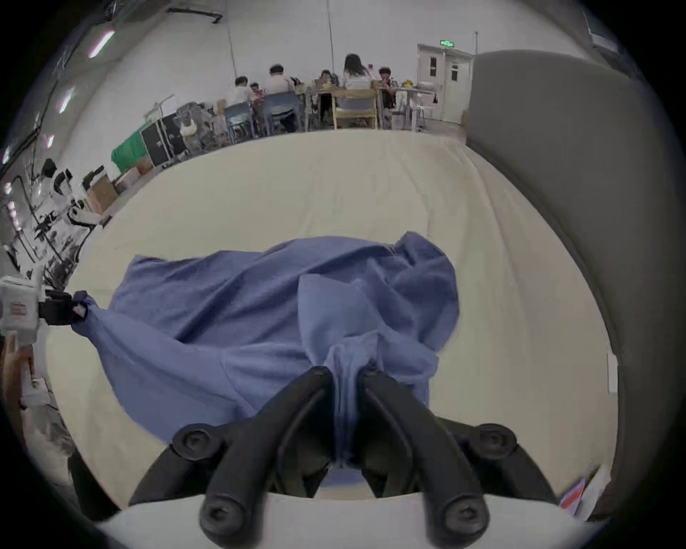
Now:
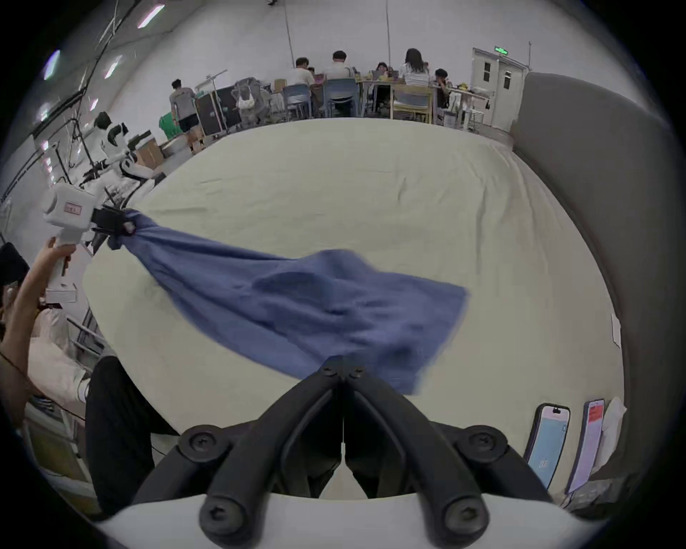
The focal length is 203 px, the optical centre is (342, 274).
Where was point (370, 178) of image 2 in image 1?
[263, 236]
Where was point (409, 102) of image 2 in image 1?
[352, 107]
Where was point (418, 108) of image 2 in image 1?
[362, 113]
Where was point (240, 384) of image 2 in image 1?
out of view
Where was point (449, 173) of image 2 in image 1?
[380, 200]
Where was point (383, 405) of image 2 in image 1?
on the gripper
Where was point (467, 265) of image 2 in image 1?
hidden
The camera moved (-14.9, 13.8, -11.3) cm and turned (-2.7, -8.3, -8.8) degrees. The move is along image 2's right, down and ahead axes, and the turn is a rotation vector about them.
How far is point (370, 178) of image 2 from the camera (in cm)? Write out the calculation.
Match in image 1: (263, 236)
Lens distortion: too large to triangulate
Estimated depth ≈ 47.1 cm
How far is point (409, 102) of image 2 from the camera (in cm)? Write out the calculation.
Match in image 1: (352, 107)
Lens distortion: too large to triangulate
Estimated depth ≈ 194.5 cm
